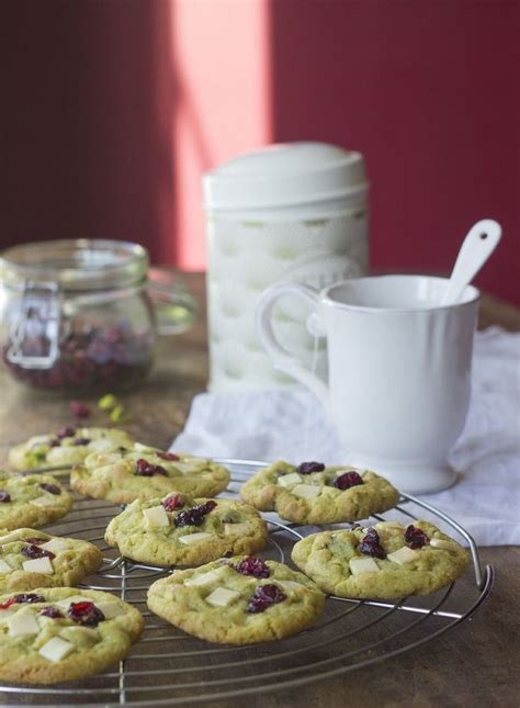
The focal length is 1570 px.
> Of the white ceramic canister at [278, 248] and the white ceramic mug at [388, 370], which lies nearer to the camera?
white ceramic mug
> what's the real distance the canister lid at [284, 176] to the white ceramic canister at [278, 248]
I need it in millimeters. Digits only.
48
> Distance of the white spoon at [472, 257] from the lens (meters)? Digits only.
0.844
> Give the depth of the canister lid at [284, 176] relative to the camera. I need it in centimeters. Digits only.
97.3
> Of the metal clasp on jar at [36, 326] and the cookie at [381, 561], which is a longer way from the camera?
metal clasp on jar
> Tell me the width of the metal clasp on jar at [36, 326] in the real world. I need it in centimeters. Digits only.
3.1
